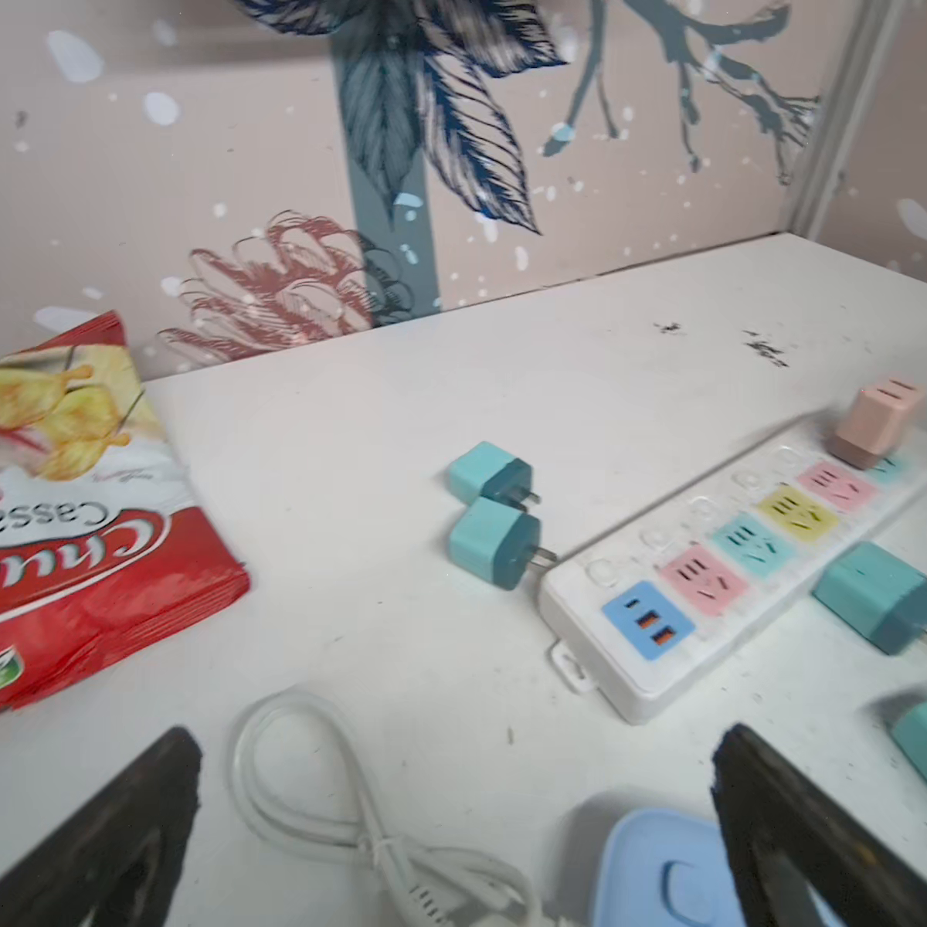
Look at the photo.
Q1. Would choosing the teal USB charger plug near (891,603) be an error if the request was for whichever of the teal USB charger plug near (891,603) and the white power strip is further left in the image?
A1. Yes

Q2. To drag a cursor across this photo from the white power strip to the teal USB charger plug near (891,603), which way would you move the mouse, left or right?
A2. Right

